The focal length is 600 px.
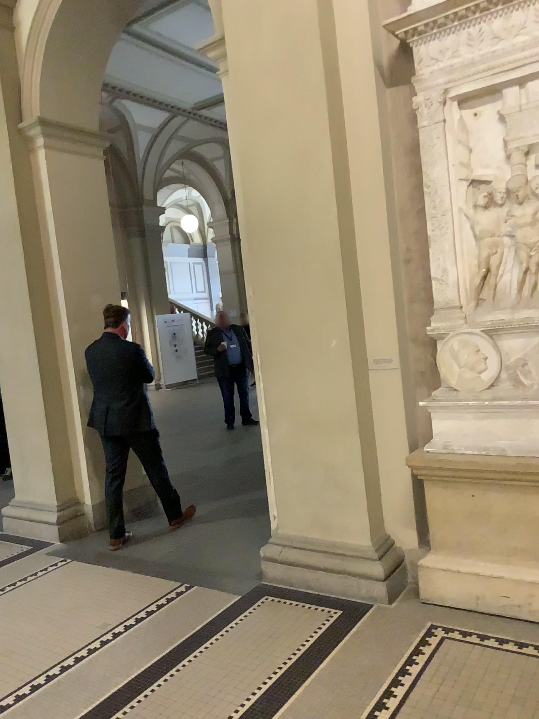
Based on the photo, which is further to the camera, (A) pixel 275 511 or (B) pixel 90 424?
(B) pixel 90 424

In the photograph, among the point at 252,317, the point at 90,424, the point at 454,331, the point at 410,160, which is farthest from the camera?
the point at 90,424

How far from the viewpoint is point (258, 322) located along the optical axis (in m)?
3.46

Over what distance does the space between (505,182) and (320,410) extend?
1468 millimetres

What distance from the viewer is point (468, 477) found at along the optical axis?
2.92m

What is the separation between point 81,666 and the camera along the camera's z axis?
2797 mm

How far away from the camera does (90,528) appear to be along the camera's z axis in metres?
4.73

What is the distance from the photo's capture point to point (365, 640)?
2.73 metres

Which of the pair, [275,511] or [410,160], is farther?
[275,511]

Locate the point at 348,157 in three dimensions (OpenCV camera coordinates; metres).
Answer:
(0.41, -1.06, 3.16)

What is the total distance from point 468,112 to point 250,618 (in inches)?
107

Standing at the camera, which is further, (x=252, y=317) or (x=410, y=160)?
(x=252, y=317)

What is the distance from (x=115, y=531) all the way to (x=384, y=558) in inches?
84.5

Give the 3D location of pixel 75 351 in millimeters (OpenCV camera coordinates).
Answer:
(-1550, -50, 4762)

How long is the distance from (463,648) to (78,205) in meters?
4.15

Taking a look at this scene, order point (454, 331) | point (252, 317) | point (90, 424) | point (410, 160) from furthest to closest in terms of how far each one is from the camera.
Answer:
point (90, 424) > point (252, 317) > point (410, 160) > point (454, 331)

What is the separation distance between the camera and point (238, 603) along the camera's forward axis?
3.24 m

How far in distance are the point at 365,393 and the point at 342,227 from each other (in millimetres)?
898

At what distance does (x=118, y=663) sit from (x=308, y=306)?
1984 mm

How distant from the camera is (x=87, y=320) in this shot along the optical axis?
4910 mm

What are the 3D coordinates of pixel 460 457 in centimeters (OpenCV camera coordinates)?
(93, 49, 293)

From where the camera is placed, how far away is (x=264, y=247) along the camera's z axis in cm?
340

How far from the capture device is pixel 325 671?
2.53 metres
